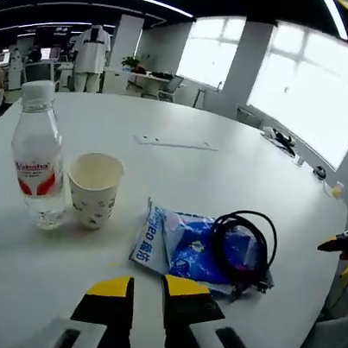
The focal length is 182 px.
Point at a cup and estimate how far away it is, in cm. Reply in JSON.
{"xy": [93, 189], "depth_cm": 17.6}
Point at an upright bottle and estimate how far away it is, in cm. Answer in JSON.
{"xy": [37, 160], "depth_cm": 14.2}
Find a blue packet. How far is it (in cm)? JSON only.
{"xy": [191, 248], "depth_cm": 22.6}
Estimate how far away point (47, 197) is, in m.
0.17
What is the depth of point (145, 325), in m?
0.16
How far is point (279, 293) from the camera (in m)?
0.21
